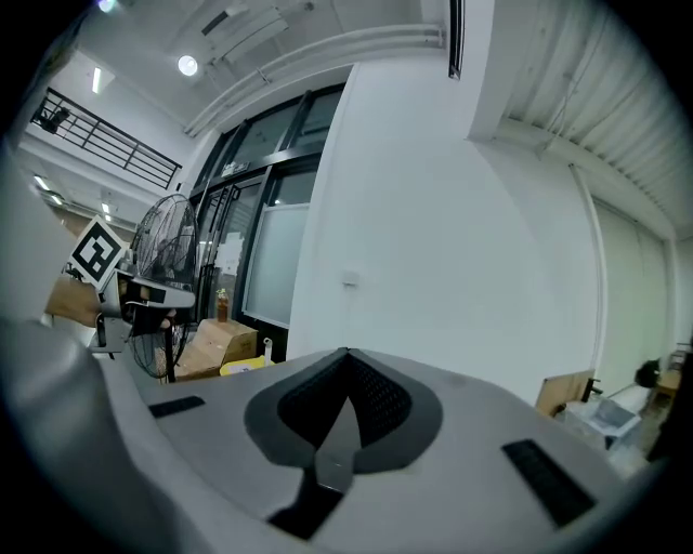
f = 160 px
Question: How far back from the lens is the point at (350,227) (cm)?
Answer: 104.6 cm

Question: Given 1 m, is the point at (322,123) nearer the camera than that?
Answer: no

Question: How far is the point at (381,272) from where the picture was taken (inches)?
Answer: 37.2 in

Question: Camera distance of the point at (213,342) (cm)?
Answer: 104.0 cm

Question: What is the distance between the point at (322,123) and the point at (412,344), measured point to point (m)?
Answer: 3.091 m

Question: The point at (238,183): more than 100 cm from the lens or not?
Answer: yes

